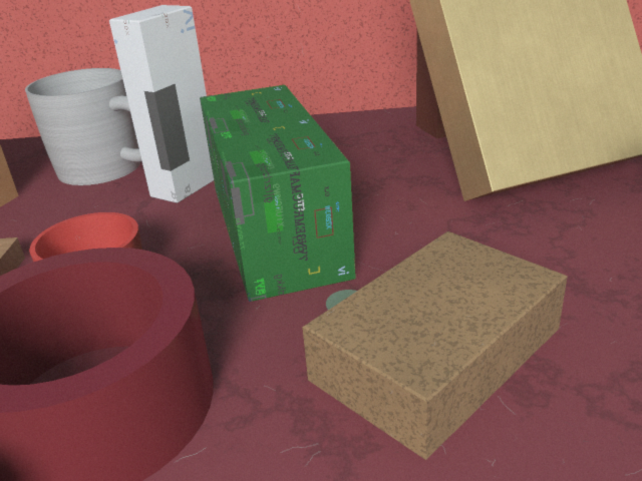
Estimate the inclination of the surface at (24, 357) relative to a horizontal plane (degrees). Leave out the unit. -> 90
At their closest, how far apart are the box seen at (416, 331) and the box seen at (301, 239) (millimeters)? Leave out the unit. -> 37
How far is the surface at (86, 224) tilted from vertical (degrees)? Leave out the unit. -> 2
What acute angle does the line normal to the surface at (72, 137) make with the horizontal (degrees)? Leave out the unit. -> 2
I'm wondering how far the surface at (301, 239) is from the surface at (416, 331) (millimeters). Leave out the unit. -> 89
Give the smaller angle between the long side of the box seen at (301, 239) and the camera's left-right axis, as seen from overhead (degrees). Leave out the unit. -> 75
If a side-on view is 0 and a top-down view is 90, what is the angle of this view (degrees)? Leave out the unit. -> 30
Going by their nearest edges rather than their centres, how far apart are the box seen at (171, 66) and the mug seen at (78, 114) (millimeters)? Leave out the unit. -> 8
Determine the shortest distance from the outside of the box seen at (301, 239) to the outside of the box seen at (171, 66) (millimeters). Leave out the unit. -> 13
